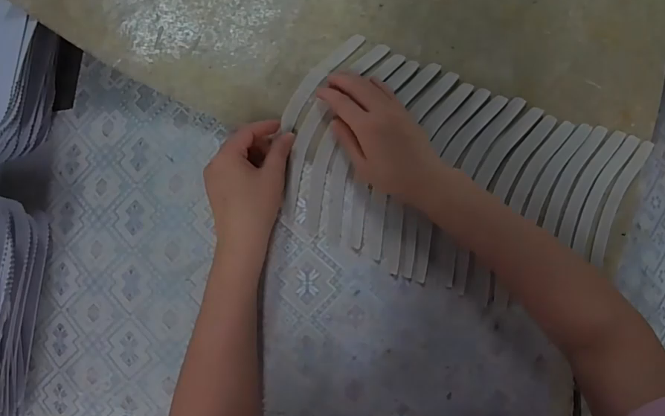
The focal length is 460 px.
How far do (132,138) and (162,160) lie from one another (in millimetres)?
51

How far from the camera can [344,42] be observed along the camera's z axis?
491mm

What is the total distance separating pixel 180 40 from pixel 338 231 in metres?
0.278

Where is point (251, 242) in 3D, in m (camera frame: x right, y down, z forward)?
(-0.071, 0.030, 0.400)

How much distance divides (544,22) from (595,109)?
0.116 m

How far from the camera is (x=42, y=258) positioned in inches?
17.63

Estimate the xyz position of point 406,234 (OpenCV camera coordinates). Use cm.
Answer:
(7.4, 2.6, 45.3)

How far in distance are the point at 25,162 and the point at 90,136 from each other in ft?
0.353

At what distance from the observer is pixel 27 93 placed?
443mm

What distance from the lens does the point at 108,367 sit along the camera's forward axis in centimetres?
43.9

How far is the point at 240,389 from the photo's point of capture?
39.3 cm

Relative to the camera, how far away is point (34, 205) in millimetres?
480

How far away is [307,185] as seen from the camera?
0.467 m

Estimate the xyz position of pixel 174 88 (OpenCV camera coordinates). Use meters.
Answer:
(-0.173, -0.133, 0.475)

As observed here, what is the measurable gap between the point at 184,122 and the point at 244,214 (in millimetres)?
161

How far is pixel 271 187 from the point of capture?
423 mm

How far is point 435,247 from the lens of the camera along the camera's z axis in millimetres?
448
